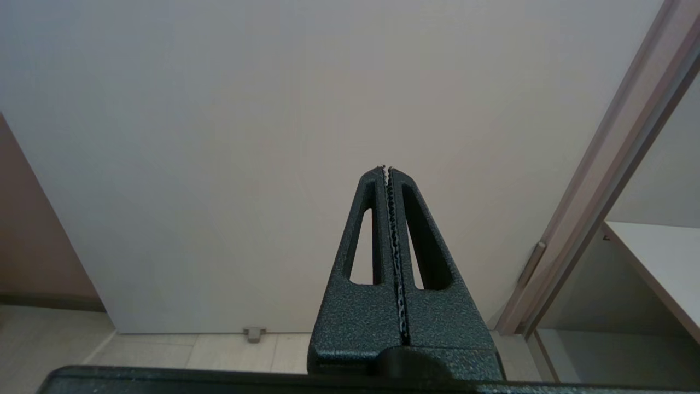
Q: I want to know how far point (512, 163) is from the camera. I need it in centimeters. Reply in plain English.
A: From where the picture was taken, point (512, 163) is about 59 centimeters away.
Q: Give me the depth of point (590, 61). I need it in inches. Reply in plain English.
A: The camera sees point (590, 61) at a depth of 19 inches.
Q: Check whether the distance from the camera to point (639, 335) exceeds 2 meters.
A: No
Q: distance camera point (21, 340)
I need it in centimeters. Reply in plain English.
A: In camera coordinates, point (21, 340) has a depth of 83 centimeters.
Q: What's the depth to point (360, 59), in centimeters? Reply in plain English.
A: In camera coordinates, point (360, 59) has a depth of 48 centimeters.
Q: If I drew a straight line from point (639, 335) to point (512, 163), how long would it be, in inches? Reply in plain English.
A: From point (639, 335) to point (512, 163) it is 25 inches.
